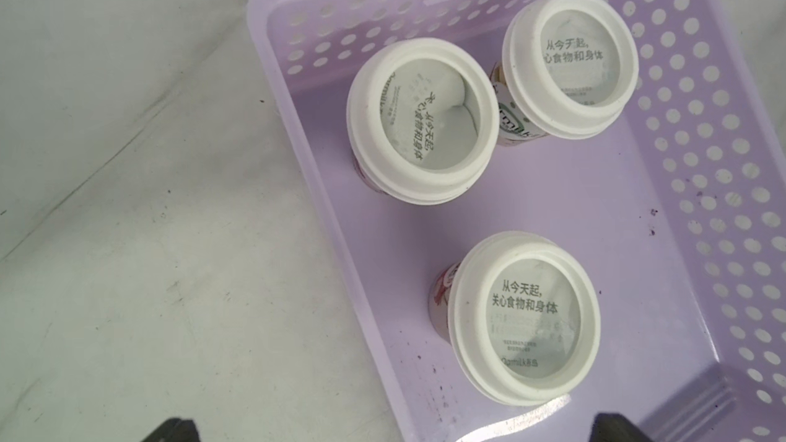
**Question:** To place the white lid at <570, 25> at the lilac basket at <731, 362>, which direction across the image would it travel, left or right?
**Answer:** Right.

**Question:** left or right: the yogurt cup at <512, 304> position relative to gripper in the image?
**Answer:** Right.

**Question:** With a forward move of 20cm, do the fingertips end up short of where they'd be level with the yogurt cup? Reply YES or NO.
**Answer:** NO.

**Question:** The yogurt cup stays put while the lilac basket at <731, 362> is moved to it. Is that move closer to the camera or farther from the camera?
**Answer:** Closer.

**Question:** Which vertical direction in the image is the white lid from the lilac basket at <731, 362>? Answer up or down.
**Answer:** Up.

